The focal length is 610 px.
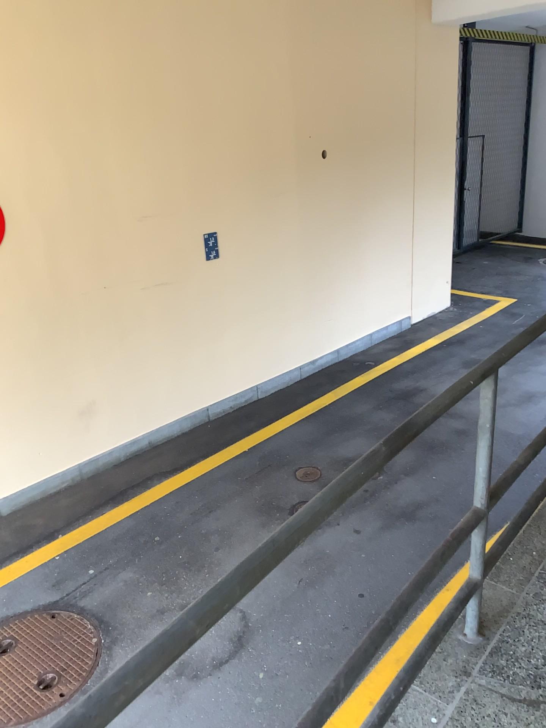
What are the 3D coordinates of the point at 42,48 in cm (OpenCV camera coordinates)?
(-147, -197, 388)

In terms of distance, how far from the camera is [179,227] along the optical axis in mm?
4891

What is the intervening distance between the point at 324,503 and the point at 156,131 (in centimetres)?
419

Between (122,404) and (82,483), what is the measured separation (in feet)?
2.24

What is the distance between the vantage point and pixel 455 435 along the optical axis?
16.2 feet

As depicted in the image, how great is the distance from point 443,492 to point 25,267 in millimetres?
3232

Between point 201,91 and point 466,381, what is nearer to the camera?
point 466,381

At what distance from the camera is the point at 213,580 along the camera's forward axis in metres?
3.49

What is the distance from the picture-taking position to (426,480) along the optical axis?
14.2 ft

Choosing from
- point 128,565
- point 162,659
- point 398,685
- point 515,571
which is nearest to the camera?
point 162,659

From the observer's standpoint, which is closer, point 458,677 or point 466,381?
point 466,381

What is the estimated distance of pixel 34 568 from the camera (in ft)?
12.2

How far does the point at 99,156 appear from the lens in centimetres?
430

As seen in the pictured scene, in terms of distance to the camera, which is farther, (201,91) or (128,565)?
(201,91)

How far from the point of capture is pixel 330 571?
3.52m

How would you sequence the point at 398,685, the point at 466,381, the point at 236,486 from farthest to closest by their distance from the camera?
the point at 236,486 > the point at 398,685 > the point at 466,381

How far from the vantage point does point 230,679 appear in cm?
289

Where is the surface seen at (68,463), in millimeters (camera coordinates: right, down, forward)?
(-1569, 829, 4668)

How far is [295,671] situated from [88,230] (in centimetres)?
317

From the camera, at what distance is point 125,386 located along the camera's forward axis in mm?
4867

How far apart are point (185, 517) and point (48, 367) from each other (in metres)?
1.46

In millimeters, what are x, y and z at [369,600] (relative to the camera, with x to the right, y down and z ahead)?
(533, 1329, 3297)

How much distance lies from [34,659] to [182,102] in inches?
153
